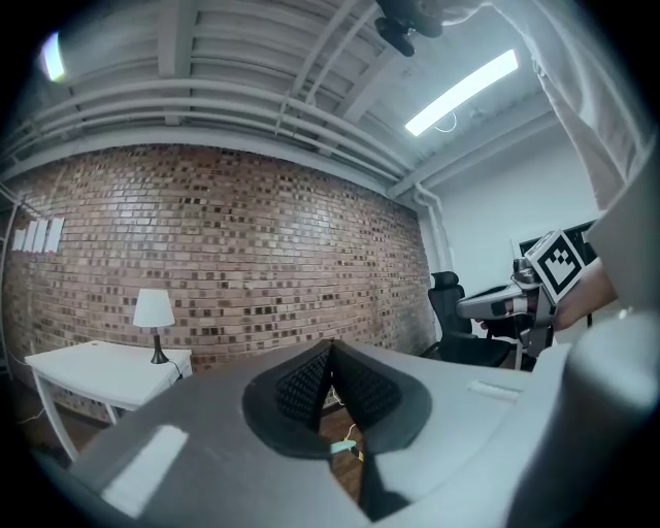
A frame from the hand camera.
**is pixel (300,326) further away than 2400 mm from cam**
no

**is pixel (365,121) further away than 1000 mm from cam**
yes

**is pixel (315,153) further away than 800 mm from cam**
yes

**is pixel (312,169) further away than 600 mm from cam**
yes

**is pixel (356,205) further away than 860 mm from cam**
yes

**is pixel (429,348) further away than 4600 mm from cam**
no

